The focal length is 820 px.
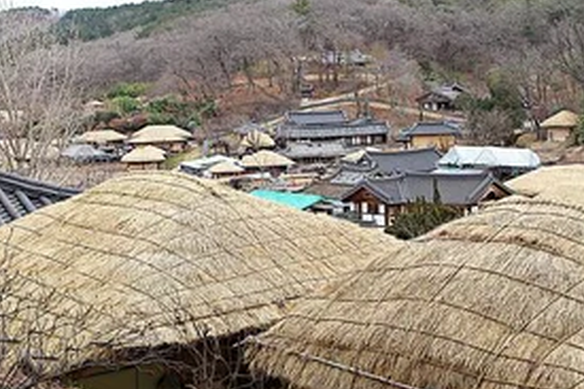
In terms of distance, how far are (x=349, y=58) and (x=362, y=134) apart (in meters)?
14.2

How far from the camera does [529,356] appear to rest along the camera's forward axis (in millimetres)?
5765

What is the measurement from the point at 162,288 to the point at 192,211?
4.69 ft

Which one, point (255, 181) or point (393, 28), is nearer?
point (255, 181)

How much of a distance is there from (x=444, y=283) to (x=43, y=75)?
17577 mm

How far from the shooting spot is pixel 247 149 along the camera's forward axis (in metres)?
41.4

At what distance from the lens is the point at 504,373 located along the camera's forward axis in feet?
18.9

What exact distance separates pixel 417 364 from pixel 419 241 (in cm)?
163

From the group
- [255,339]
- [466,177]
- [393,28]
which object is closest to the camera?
[255,339]

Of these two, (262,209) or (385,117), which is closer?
(262,209)

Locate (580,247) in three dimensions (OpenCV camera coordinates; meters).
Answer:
(2.32, 0.43, 6.52)

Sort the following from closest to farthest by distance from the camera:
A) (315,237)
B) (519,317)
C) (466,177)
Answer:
(519,317), (315,237), (466,177)

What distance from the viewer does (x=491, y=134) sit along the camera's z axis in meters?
38.7

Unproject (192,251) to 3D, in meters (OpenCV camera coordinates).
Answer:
(-1.03, 0.59, 8.68)

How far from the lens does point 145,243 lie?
8896 millimetres

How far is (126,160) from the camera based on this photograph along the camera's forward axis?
38.9 m

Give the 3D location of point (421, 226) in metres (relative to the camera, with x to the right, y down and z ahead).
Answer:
(2.46, 0.59, 15.49)

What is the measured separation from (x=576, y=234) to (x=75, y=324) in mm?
4515

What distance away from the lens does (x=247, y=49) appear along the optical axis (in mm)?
55680

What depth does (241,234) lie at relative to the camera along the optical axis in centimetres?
919

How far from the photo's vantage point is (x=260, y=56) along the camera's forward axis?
5634 cm

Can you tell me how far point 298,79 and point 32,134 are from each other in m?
33.5

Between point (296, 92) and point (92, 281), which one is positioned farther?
point (296, 92)
